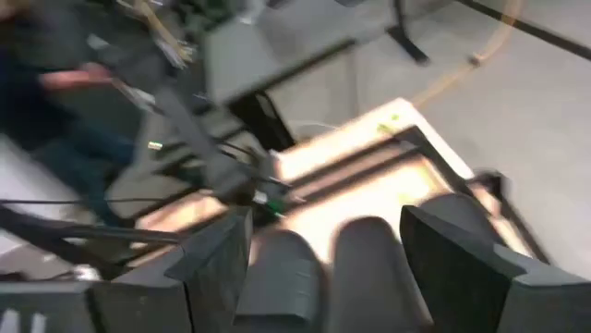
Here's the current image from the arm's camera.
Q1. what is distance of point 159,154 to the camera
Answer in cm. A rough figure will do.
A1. 86 centimetres

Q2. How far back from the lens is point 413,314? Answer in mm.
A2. 238 millimetres

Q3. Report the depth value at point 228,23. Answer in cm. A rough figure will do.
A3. 118 centimetres

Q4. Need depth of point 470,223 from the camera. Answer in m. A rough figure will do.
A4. 0.29 metres

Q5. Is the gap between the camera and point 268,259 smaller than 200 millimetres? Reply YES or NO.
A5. NO

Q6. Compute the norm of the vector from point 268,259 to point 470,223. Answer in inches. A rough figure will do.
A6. 9 inches

